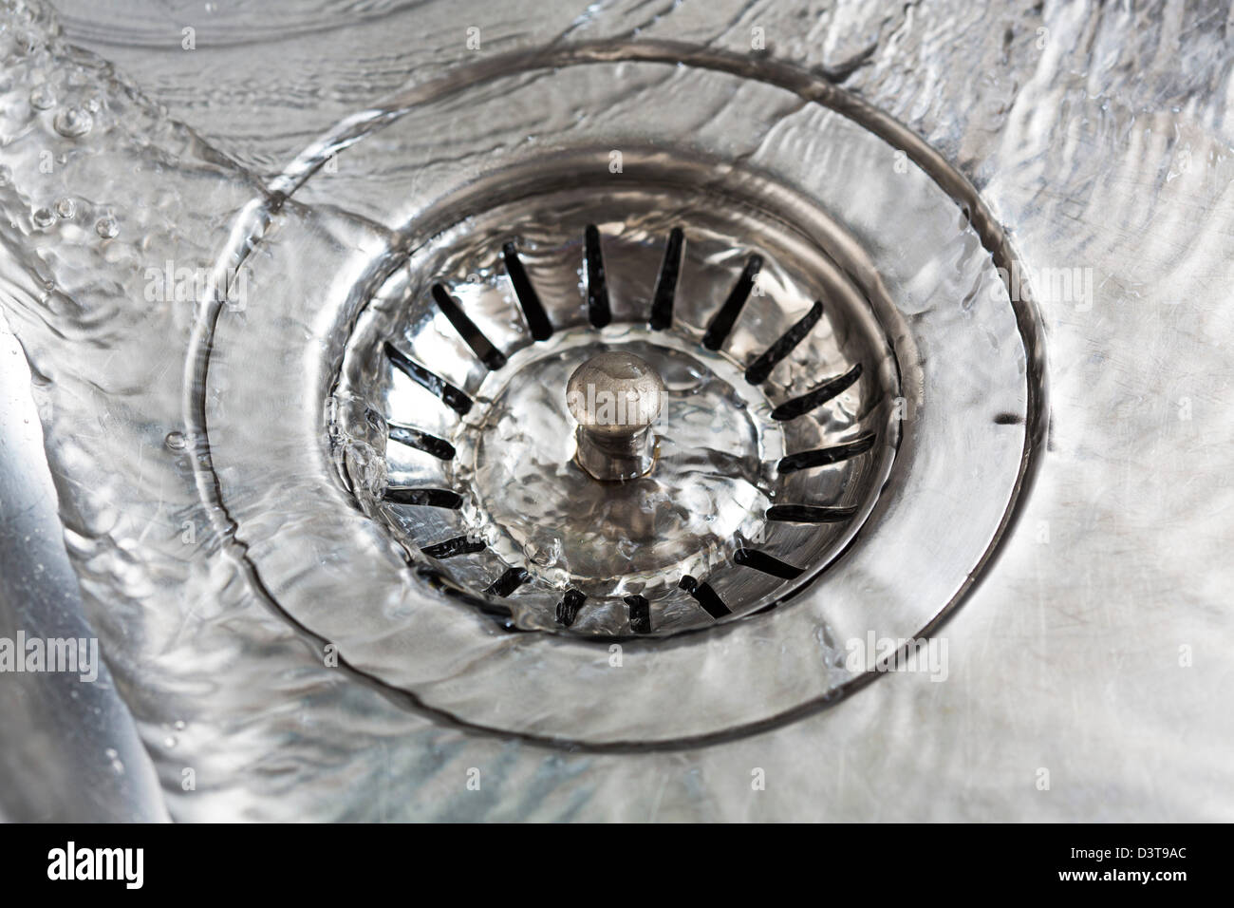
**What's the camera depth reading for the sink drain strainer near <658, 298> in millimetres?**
247 mm

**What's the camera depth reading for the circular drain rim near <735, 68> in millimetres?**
243 mm

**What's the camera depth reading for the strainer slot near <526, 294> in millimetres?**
246 mm

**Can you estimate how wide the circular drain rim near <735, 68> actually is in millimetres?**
111 mm

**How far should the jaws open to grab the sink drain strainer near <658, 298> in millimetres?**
111 mm

